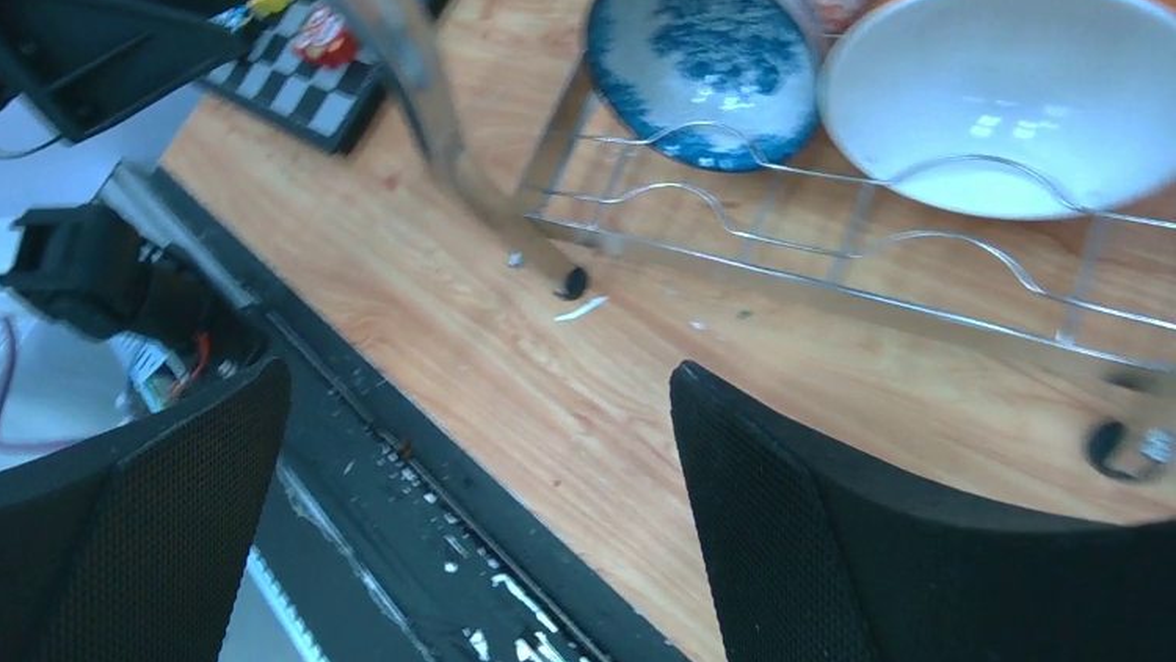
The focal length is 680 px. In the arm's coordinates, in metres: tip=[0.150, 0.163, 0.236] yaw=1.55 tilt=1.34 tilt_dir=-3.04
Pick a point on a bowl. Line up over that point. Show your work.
Bowl: at (703, 25)
Going straight down, the gripper lands at: (720, 499)
Offset right in the picture ≈ 0.041 m, ignoring height (the point only appears left of the landing spot because of the viewpoint)
Offset up in the picture ≈ 0.216 m
Picture right, in the arm's axes = (cos(yaw), sin(yaw)) = (cos(1.55), sin(1.55)) = (0.021, 1.000)
Picture up, in the arm's axes = (-sin(yaw), cos(yaw)) = (-1.000, 0.021)
Move = offset right × picture right + offset up × picture up = 0.041 × (0.021, 1.000) + 0.216 × (-1.000, 0.021) = (-0.215, 0.046) m
New position = tip + move = (0.150, 0.163) + (-0.215, 0.046) = (-0.065, 0.209) m
Distance to move = √((-0.215)² + 0.046²) = 0.220 m
Lined up to begin with (within 0.02 m)? 0.220 ≥ 0.02, so no
